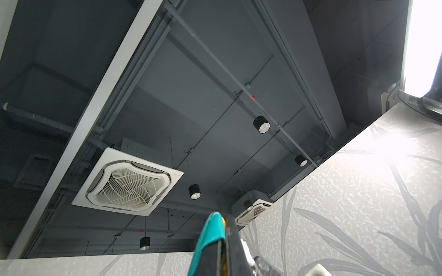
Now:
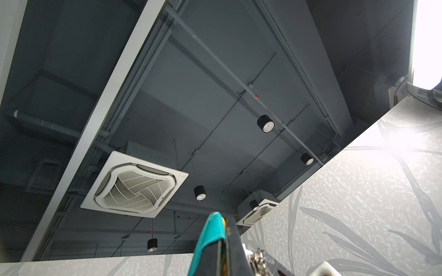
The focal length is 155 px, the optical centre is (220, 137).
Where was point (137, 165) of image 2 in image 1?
[131, 162]
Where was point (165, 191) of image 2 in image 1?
[159, 189]
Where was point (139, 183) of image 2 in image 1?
[133, 180]
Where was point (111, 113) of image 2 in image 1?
[106, 109]
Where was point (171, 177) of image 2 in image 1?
[166, 175]
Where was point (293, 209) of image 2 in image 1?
[286, 210]
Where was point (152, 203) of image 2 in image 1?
[145, 201]
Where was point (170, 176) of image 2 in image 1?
[165, 174]
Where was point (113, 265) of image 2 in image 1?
[106, 263]
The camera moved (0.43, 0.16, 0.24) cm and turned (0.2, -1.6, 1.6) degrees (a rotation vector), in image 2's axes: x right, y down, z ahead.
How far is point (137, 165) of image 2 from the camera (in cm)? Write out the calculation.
In image 1: (131, 162)
Lens distortion: small
Corrected for the turn = (131, 162) rotated by (-0.2, 1.6, -1.6) degrees = (137, 165)
Disparity in x = 137 − 137 = 0 px, too small to triangulate
Estimated depth ≈ 178.9 cm
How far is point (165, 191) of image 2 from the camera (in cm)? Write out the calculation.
In image 1: (159, 189)
Lens distortion: small
Corrected for the turn = (159, 189) rotated by (-0.2, 1.6, -1.6) degrees = (165, 191)
Disparity in x = 165 − 165 = 0 px, too small to triangulate
Estimated depth ≈ 215.1 cm
